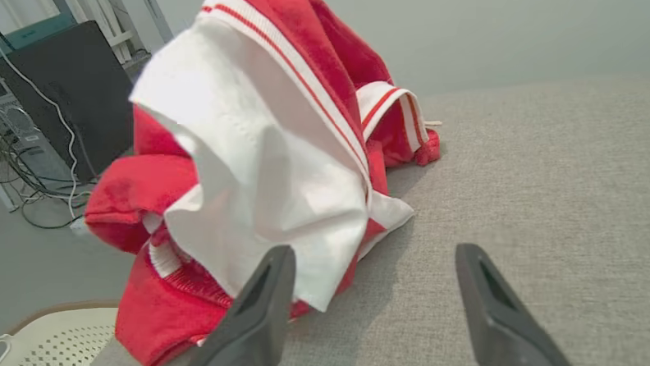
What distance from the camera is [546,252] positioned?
0.634ft

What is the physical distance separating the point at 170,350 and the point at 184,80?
0.513 feet

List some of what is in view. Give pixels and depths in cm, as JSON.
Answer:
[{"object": "garment", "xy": [256, 152], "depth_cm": 14.2}, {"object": "dark box", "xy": [60, 99], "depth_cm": 136.6}]

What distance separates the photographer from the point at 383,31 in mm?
686

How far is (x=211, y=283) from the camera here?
0.225 metres

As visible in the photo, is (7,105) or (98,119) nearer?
(7,105)

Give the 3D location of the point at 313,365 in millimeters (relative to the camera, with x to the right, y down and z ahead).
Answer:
(-6, 90, 193)

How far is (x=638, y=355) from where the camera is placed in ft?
0.448

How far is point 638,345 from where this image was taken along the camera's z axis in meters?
0.139

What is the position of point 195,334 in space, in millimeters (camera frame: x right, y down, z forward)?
(-67, 80, 215)

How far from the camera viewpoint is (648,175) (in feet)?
0.698

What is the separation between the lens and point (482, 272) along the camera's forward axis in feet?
0.282

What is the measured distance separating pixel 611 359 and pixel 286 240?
0.143 meters

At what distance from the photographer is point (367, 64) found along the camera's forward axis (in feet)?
0.890

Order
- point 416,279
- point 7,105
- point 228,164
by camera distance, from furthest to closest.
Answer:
1. point 7,105
2. point 416,279
3. point 228,164

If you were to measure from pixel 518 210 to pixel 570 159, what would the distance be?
0.063m

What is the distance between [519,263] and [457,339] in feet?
0.179

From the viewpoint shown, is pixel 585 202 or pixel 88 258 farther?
pixel 88 258
